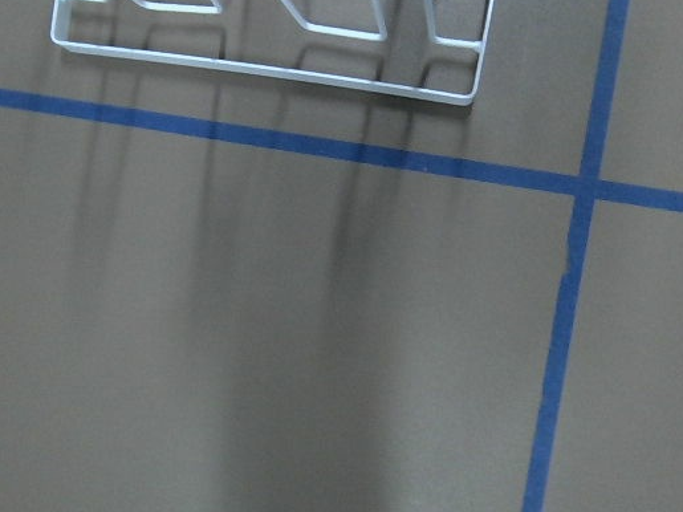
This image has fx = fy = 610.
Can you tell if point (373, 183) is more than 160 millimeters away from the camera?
yep
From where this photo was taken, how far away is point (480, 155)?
315 millimeters
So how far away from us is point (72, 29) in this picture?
336 millimeters
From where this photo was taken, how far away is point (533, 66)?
310 millimeters
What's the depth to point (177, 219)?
334 millimeters
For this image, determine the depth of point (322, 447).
329 millimeters
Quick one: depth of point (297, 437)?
330 millimeters
